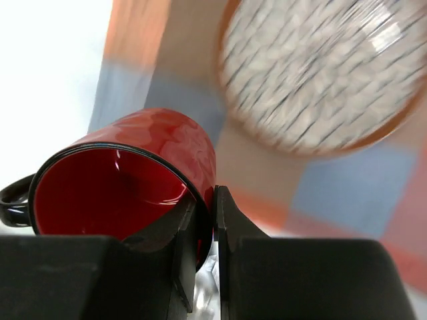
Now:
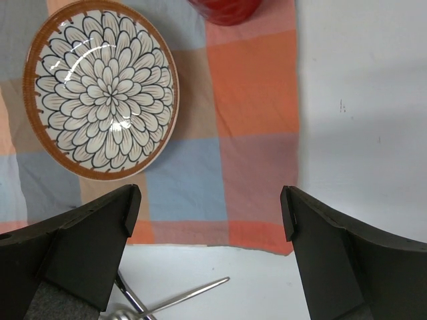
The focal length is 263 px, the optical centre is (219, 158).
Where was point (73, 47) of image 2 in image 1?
out of view
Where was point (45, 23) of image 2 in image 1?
out of view
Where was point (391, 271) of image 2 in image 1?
on the gripper
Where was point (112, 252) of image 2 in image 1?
on the gripper
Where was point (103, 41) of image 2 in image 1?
out of view
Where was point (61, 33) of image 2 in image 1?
out of view
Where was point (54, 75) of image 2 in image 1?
out of view
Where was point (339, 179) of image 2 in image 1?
out of view
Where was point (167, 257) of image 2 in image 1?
hidden
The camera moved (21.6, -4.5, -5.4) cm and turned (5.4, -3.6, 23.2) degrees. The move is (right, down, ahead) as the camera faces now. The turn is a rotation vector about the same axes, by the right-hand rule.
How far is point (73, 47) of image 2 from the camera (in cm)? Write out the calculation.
Same point in image 1: out of view, so can't triangulate
Estimated depth ≈ 32.1 cm
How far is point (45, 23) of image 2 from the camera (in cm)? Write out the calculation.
Same point in image 1: out of view, so can't triangulate
Estimated depth ≈ 30.0 cm
